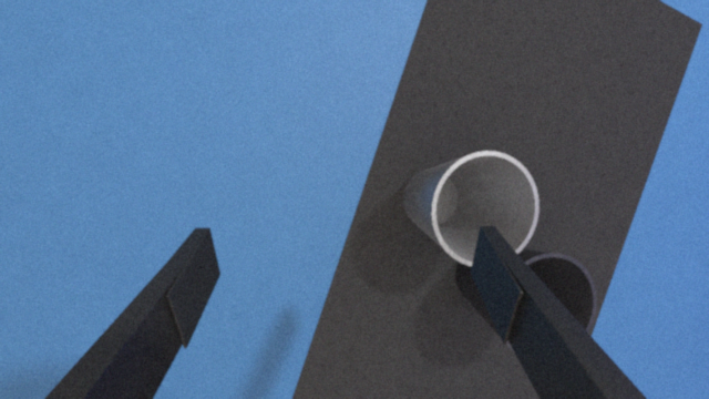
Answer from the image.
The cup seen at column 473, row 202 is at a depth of 305 mm.
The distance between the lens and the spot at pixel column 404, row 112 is 315 mm.
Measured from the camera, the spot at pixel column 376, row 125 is 313 mm away.
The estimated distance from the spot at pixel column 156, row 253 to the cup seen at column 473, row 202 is 269 mm.
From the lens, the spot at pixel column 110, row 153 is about 276 mm away.
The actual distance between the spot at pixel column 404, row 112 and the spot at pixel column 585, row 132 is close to 189 mm.
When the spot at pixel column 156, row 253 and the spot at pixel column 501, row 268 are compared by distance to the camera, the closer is the spot at pixel column 501, row 268.
